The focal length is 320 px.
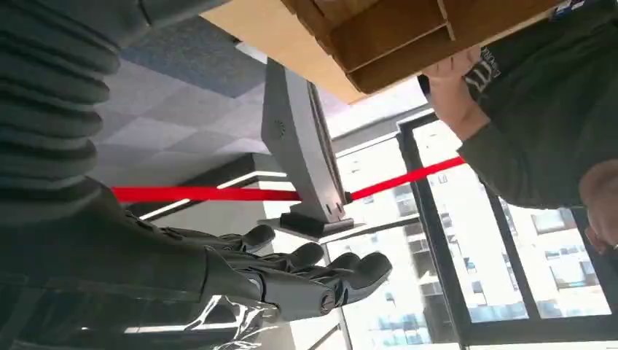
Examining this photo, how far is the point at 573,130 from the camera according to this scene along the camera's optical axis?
28.63 inches

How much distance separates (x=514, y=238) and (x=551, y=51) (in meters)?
2.799

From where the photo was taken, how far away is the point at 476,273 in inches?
123.86

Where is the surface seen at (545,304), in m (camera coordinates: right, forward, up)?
(2.129, 2.815, -1.148)

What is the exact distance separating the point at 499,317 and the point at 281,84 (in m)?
3.063

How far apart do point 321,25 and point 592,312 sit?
358.4 cm

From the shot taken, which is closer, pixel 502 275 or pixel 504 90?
pixel 504 90

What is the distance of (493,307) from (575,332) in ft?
1.997

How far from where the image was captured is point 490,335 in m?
3.007

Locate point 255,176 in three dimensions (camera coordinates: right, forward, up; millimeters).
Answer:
(-588, 3439, 13)

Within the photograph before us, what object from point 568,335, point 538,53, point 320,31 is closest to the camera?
point 320,31

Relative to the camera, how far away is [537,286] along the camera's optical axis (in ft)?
9.401

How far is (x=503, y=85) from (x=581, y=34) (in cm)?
17.6

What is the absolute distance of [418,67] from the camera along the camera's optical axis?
29.6 centimetres

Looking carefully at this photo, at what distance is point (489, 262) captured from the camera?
10.156 feet

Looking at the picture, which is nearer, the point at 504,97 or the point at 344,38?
the point at 344,38

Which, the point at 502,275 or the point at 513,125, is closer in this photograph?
the point at 513,125

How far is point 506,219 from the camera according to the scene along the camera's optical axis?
3037mm

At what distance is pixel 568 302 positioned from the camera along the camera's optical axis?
2.736 m

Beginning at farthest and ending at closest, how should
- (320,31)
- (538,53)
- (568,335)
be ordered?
(568,335) → (538,53) → (320,31)

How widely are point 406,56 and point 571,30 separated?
2.268 feet

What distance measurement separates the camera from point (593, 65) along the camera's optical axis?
705 millimetres

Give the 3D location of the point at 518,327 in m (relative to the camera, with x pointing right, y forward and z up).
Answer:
(1.942, 2.899, -1.399)
